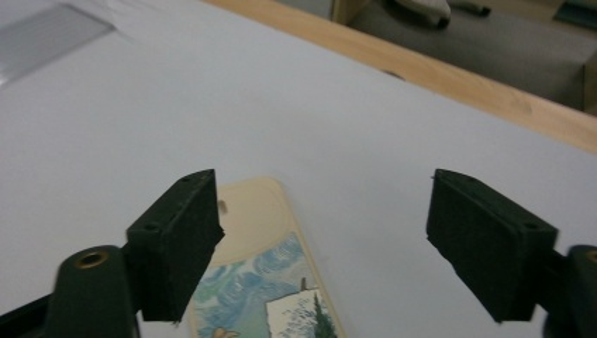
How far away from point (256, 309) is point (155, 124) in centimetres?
18.7

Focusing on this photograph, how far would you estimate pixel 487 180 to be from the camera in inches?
10.23

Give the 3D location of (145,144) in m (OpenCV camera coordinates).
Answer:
(-0.130, -0.021, 0.261)

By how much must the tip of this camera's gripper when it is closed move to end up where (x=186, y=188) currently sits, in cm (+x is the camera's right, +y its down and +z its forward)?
(-4.0, -0.1, -2.7)

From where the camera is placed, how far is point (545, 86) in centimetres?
141.7

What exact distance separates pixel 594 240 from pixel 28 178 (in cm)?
43.5

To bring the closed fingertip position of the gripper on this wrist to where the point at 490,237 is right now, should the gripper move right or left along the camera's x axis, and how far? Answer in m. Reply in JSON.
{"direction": "right", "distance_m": 0.037}

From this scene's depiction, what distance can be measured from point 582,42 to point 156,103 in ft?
7.333

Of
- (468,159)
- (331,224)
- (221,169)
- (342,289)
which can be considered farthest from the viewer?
(468,159)

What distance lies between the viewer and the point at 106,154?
0.252m

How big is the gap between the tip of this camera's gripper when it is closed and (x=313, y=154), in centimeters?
15.5

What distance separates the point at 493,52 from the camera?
1.559m

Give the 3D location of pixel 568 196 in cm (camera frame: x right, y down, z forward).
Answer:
(22.6, 2.3, 25.4)

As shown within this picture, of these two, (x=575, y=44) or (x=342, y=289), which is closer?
(x=342, y=289)

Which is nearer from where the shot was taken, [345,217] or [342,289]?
[342,289]

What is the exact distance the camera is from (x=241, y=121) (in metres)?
0.283

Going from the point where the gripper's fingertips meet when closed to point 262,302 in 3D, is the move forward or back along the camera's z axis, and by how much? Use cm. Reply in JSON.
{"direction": "forward", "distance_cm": 6.9}

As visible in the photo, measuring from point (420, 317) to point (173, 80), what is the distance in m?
0.299

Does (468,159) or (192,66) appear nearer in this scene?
(468,159)

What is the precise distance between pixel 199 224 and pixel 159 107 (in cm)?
24.0

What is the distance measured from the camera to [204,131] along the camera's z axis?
0.273 meters

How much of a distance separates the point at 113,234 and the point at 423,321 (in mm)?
215

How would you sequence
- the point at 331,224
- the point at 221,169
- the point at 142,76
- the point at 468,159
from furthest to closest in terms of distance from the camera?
the point at 142,76, the point at 468,159, the point at 221,169, the point at 331,224

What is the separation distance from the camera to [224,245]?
203 millimetres

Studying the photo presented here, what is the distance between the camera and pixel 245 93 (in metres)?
0.306

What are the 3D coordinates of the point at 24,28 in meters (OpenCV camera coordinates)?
(-0.303, -0.155, 0.338)

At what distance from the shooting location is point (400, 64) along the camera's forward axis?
1.275ft
